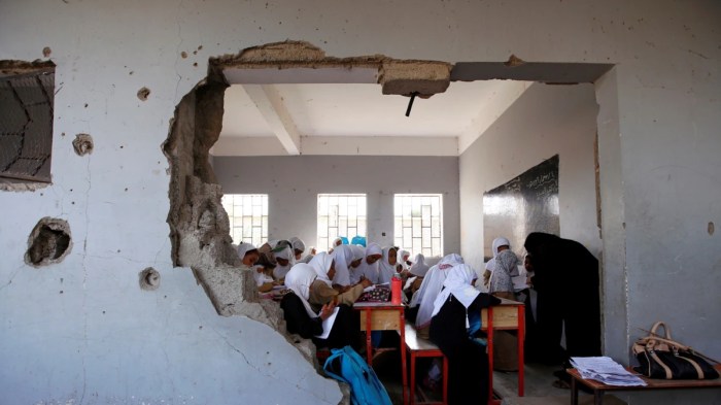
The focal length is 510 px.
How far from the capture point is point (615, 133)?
338 centimetres

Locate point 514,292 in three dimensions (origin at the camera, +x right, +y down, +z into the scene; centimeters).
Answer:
(183, 106, 602)

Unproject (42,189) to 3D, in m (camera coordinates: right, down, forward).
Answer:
(-2.03, -0.09, 3.24)

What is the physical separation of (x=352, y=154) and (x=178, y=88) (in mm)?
8478

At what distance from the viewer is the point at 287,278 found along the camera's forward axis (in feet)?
15.8

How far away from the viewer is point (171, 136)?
130 inches

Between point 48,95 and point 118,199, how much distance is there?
36.3 inches

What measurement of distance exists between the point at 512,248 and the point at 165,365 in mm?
5394

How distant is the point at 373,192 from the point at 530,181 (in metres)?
5.18

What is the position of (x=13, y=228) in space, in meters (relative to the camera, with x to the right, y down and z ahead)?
(-2.20, 0.16, 3.22)

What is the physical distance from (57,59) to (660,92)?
158 inches

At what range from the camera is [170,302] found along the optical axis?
10.5 ft

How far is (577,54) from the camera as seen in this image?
3361 millimetres

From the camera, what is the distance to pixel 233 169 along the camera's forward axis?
1171cm

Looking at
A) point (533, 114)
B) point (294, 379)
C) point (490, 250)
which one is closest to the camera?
point (294, 379)

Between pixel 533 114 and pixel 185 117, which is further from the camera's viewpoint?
pixel 533 114

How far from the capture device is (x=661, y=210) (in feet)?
10.8

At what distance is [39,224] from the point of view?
127 inches

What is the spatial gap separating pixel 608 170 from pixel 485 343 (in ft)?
6.51

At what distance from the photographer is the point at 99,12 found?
339cm

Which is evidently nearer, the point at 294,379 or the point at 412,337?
the point at 294,379

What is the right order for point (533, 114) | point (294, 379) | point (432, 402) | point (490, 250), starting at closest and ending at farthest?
point (294, 379)
point (432, 402)
point (533, 114)
point (490, 250)
